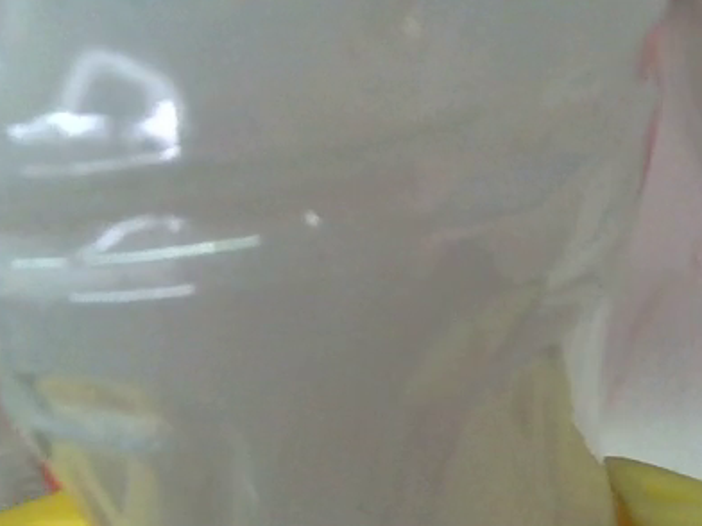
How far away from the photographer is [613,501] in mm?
78

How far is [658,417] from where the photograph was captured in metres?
0.272

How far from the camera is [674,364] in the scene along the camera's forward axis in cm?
27.1

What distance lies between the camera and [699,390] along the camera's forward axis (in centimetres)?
26.7

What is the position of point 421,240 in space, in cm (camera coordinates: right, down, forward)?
(1.7, -0.5, 17.0)

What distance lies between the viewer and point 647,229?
0.276 metres

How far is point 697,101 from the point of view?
271mm

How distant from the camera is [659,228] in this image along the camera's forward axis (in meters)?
0.275

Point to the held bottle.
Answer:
(316, 258)

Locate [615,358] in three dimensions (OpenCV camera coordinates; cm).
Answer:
(10.7, 3.9, 27.9)

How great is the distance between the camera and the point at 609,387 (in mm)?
280
